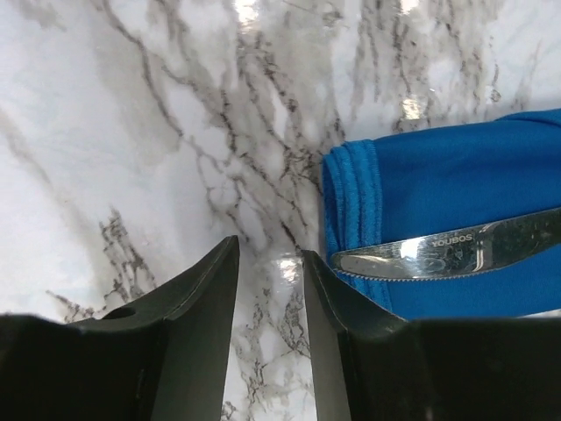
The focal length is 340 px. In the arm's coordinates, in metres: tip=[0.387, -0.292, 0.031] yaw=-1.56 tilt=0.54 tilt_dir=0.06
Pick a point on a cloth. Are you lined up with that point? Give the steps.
Cloth: at (396, 188)
Where the gripper would land: (269, 250)
Offset right in the picture ≈ 0.049 m
Offset up in the picture ≈ 0.033 m
Picture right, in the arm's axes = (cos(yaw), sin(yaw)) = (cos(-1.56), sin(-1.56)) = (0.011, -1.000)
Picture up, in the arm's axes = (-sin(yaw), cos(yaw)) = (1.000, 0.011)
Move = offset right · picture right + offset up · picture up = 0.049 · (0.011, -1.000) + 0.033 · (1.000, 0.011) = (0.034, -0.049) m
Target = tip + move = (0.387, -0.292) + (0.034, -0.049) = (0.421, -0.341) m
Distance to move = √(0.034² + (-0.049)²) = 0.060 m
Lined up (within 0.02 m)? 0.060 ≥ 0.02, so no
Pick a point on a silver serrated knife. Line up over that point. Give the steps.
Silver serrated knife: at (486, 247)
Where the gripper would land: (269, 250)
Offset right in the picture ≈ 0.091 m
Offset up in the picture ≈ 0.006 m
Picture right, in the arm's axes = (cos(yaw), sin(yaw)) = (cos(-1.56), sin(-1.56)) = (0.011, -1.000)
Picture up, in the arm's axes = (-sin(yaw), cos(yaw)) = (1.000, 0.011)
Move = offset right · picture right + offset up · picture up = 0.091 · (0.011, -1.000) + 0.006 · (1.000, 0.011) = (0.007, -0.091) m
Target = tip + move = (0.387, -0.292) + (0.007, -0.091) = (0.394, -0.383) m
Distance to move = √(0.007² + (-0.091)²) = 0.091 m
Lined up already (within 0.02 m)? 0.091 ≥ 0.02, so no
